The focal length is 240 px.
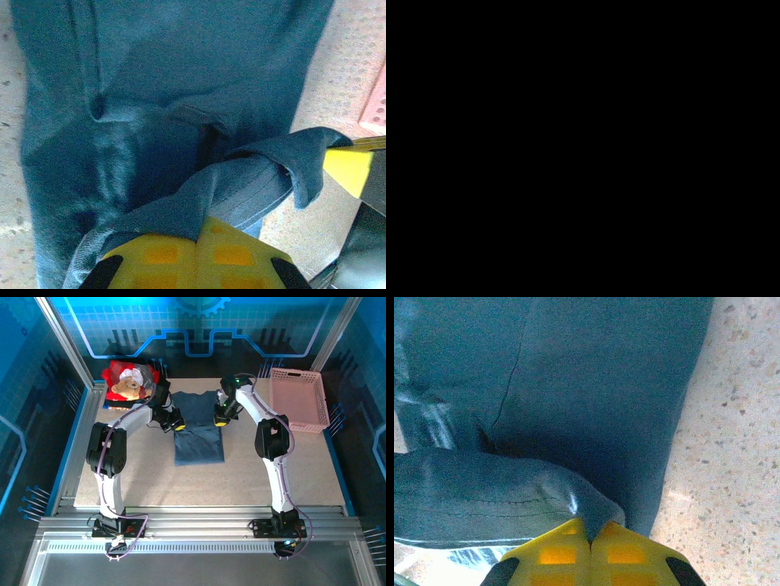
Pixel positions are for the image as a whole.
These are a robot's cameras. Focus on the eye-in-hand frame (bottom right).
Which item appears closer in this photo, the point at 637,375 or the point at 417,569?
the point at 637,375

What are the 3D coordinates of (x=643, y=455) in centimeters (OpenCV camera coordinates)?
(3.1, 0.7, 13.4)

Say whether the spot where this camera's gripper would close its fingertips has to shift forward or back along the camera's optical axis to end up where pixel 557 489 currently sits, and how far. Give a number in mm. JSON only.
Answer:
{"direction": "forward", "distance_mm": 22}

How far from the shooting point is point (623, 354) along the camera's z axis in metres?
0.114

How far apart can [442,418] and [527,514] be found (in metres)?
0.111

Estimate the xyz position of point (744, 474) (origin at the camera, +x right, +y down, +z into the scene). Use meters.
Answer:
(0.081, 0.016, 0.121)

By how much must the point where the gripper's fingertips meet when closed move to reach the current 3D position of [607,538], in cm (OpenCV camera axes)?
(0.5, -0.5, -1.9)

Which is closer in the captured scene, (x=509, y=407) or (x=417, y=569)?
(x=509, y=407)

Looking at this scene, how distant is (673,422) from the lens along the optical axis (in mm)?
122

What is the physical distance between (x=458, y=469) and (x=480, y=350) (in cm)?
7.4

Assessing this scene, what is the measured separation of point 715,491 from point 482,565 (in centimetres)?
22.6

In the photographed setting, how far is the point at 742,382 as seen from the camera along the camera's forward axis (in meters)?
0.104

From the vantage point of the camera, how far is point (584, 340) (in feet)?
0.388

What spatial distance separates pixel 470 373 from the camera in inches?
6.09

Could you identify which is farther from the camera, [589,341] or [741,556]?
[741,556]

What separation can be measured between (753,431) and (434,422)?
21.4cm

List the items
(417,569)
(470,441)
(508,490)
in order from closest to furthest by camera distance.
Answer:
(508,490) → (470,441) → (417,569)

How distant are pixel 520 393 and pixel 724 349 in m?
0.111

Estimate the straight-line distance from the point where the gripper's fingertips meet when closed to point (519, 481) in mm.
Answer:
51

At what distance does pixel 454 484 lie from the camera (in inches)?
4.96

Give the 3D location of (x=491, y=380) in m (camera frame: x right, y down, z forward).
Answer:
(-0.063, -0.041, 0.151)

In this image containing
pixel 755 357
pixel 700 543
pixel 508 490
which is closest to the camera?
pixel 755 357

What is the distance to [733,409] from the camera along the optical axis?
0.361 feet

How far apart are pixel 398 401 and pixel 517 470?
142 mm

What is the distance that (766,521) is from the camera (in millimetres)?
127

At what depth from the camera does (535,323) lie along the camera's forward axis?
0.406 feet

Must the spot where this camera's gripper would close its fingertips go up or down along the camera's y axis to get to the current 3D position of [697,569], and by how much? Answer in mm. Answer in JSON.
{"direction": "down", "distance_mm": 51}
